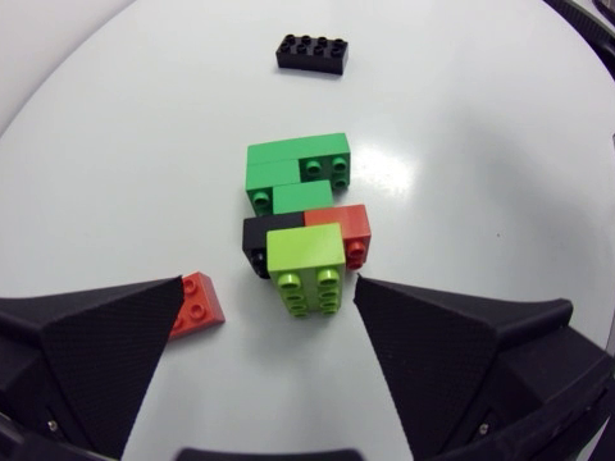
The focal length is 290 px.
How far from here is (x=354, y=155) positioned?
207 millimetres

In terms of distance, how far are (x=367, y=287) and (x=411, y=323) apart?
0.105ft

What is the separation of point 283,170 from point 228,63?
178mm

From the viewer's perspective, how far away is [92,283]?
0.607 ft

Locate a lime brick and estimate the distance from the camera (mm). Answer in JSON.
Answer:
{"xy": [305, 266], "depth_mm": 115}

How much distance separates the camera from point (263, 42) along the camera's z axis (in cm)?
26.5

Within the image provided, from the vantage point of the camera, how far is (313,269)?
0.383 ft

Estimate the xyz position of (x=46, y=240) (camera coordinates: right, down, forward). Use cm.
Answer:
(-25.4, 1.6, 20.2)

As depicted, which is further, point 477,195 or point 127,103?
point 127,103

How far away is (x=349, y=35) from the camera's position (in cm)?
26.0

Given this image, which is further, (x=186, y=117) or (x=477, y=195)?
(x=186, y=117)

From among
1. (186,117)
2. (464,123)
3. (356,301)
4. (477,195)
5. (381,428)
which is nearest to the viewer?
(356,301)

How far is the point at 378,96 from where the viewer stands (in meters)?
0.225

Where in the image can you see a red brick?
(347, 231)

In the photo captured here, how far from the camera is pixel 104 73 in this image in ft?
0.942

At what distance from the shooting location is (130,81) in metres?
0.269

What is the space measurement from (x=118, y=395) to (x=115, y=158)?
241 mm

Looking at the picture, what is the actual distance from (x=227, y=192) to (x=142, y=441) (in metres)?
0.199

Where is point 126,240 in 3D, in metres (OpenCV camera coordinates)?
(-0.140, 0.010, 0.196)
